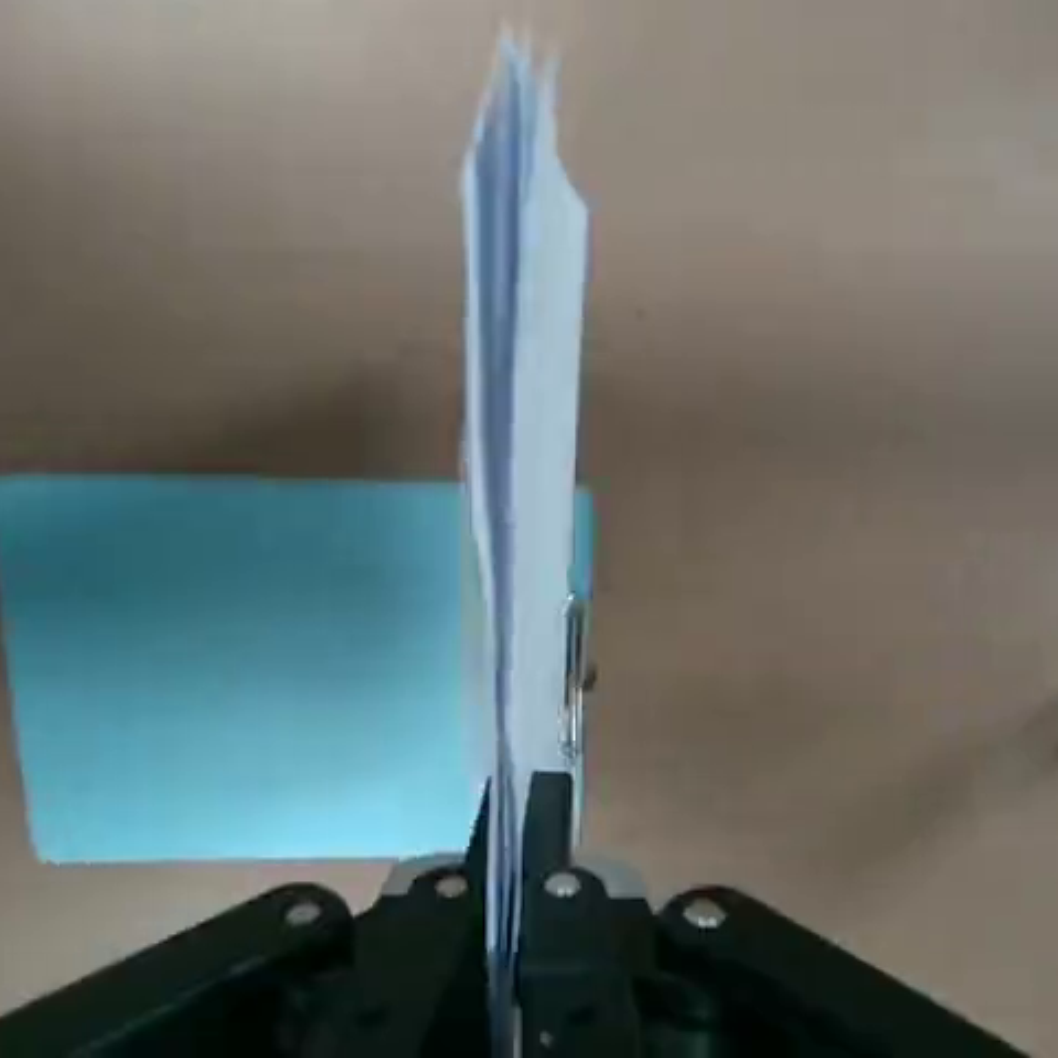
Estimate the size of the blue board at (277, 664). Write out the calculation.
Physical size: about 24.0 cm
Opposite edges: (8, 669), (462, 661)
Size in the image = sqrt((462 - 8)^2 + (669 - 661)^2) = 454 px
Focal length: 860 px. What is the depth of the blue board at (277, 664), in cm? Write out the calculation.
Depth = focal length * physical size / size in the image = 860 * 24.0 / 454 = 45.5 cm
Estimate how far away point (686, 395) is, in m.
0.45
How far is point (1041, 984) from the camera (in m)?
0.57
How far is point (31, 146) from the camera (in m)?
0.39
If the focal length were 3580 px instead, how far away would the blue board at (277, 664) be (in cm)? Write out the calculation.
Depth = focal length * physical size / size in the image = 3580 * 24.0 / 454 = 189.3 cm
